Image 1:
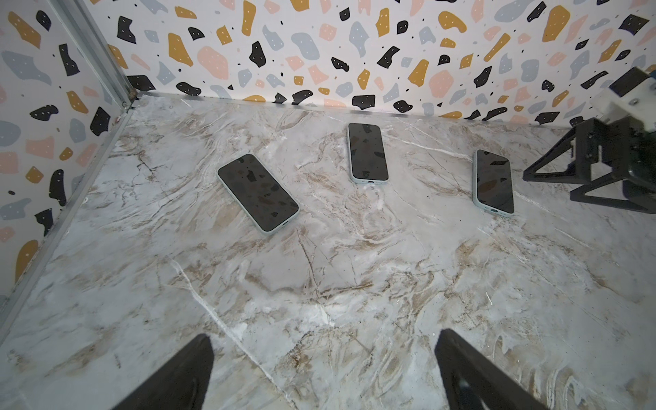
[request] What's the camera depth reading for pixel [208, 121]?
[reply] 46.5 centimeters
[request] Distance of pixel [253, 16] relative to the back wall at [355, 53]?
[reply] 20.2 centimeters
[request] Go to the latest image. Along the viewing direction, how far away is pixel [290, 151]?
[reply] 44.9 centimeters
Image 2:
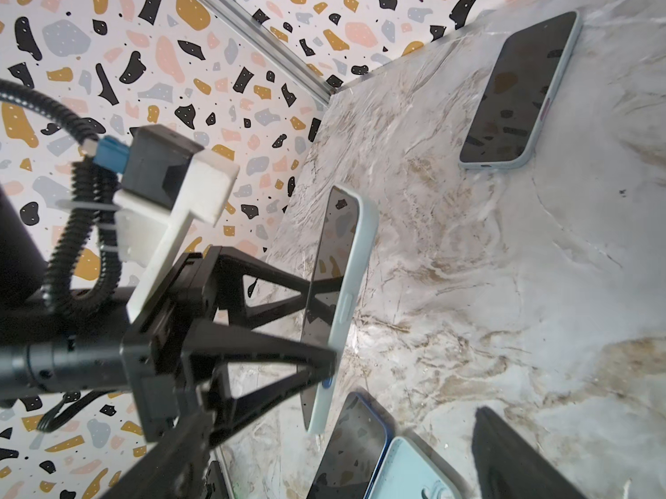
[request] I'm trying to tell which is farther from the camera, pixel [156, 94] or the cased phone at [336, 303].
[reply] pixel [156, 94]
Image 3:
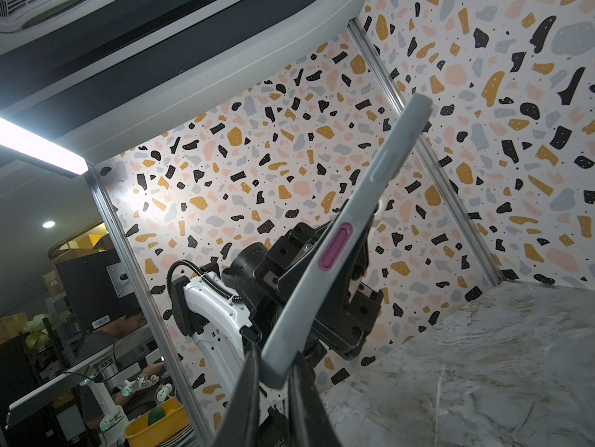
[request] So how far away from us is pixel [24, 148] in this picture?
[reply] 52.8 centimeters
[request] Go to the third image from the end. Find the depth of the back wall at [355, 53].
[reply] 47.3 centimeters
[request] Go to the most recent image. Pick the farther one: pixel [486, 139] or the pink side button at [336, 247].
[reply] pixel [486, 139]
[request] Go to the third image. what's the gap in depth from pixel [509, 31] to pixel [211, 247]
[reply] 25.1 centimeters
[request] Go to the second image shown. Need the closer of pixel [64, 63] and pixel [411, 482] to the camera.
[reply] pixel [411, 482]
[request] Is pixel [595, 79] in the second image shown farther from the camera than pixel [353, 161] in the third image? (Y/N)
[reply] N
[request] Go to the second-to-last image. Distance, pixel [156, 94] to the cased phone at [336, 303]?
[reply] 63.2 centimeters
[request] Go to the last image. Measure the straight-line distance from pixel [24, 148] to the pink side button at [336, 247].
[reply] 80.4 centimeters
